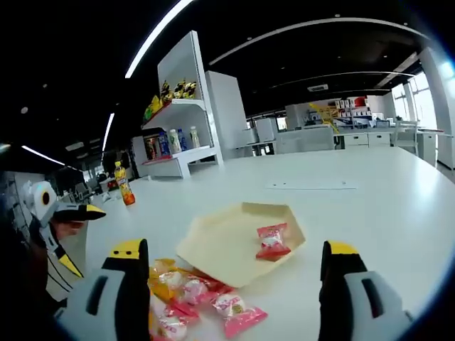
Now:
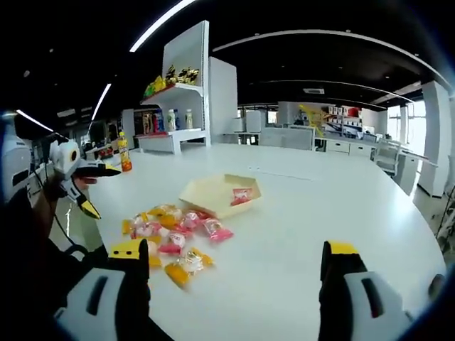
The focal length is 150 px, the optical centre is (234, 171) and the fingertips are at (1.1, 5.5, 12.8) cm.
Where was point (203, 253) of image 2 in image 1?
out of view
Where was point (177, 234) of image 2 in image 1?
[172, 322]
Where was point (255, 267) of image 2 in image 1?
out of view
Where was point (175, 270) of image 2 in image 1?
out of view
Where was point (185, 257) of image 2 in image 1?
out of view
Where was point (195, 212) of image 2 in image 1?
[202, 280]
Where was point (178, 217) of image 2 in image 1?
[175, 287]
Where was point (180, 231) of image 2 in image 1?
[179, 311]
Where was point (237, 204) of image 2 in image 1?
[268, 259]
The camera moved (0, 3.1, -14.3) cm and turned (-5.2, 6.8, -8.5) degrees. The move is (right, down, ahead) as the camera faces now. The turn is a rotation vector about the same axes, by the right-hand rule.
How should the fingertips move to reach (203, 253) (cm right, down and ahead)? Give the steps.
Same point in image 1: out of view, so can't triangulate
Depth ≈ 21.8 cm
Right of the camera ≈ -5.1 cm
Down from the camera ≈ 13.7 cm
Offset = (right, down, depth) - fingertips = (-5.1, 13.7, 21.8) - (1.1, 5.5, 12.8) = (-6.2, 8.2, 9.0) cm
Between the fingers? no
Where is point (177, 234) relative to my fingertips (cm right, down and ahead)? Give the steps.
Same point in image 1: (172, 322)
Lens distortion: too large to triangulate
Depth ≈ 23.5 cm
Right of the camera ≈ -10.1 cm
Down from the camera ≈ 11.3 cm
Offset = (right, down, depth) - fingertips = (-10.1, 11.3, 23.5) - (1.1, 5.5, 12.8) = (-11.2, 5.8, 10.7) cm
Between the fingers? no
